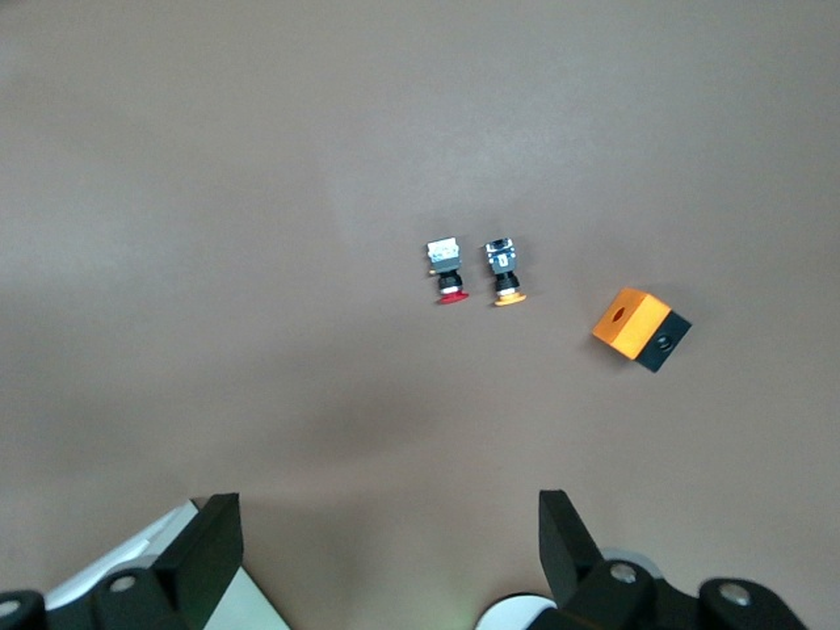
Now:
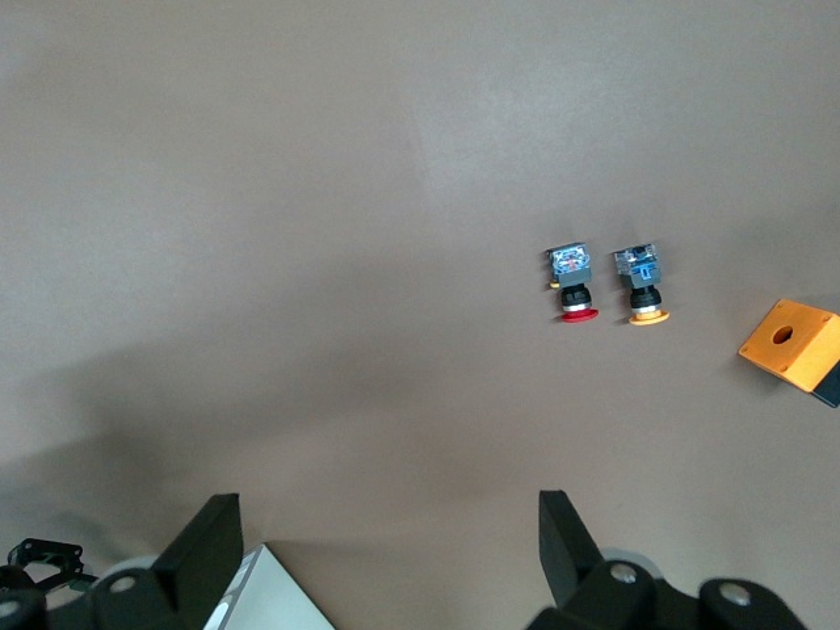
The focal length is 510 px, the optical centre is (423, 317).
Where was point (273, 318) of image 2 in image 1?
[203, 298]
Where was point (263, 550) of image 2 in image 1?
[188, 505]
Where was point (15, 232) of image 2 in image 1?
out of view
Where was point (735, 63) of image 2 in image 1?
[572, 97]
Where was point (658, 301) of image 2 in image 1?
[516, 284]
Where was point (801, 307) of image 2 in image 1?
[634, 292]
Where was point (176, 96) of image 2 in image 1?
[127, 115]
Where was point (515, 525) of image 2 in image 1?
[410, 484]
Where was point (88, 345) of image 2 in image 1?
[45, 320]
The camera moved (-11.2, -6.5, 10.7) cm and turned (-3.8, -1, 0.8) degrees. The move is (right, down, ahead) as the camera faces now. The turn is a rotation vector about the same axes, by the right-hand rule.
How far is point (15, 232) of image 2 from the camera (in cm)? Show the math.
Same point in image 1: out of view, so can't triangulate
Depth by eye ≈ 52.8 cm
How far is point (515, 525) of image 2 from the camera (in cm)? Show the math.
Same point in image 1: (410, 484)
Lens distortion: small
Corrected for the turn = (410, 484) rotated by (3.8, 1, -0.8) degrees = (421, 447)
Parallax in x = 421 - 515 = -94 px
Pixels from centre = 421 - 423 = -2 px
Depth = (focal length · move right - pixels from centre · move ahead) / parallax = (510 · (-11.2) - (-2) · 10.7) / (-94) = (-5712 - (-21.4)) / (-94) = -5690.6 / (-94) = 60.5 cm
